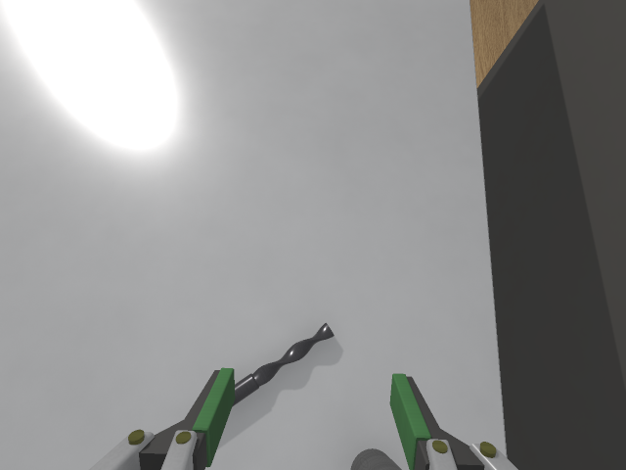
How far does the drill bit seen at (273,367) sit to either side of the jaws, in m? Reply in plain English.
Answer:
To line the gripper up with the drill bit seen at (273,367), it needs to move 0.03 m to the left.
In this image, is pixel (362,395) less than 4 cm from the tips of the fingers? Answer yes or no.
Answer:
no
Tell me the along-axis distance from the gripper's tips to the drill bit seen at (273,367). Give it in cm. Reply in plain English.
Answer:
The drill bit seen at (273,367) lies ahead of the gripper tips, along the gripper axis, by 7 cm.
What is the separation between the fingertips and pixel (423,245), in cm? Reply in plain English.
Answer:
Pixel (423,245) is located 17 cm from the end effector's fingertips.
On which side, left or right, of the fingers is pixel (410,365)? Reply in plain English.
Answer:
Measured against the claw, pixel (410,365) lies right.
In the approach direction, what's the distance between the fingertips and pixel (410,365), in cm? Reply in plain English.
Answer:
Ignoring sideways offset, pixel (410,365) is ahead of the fingertips along the approach axis by 9 cm.
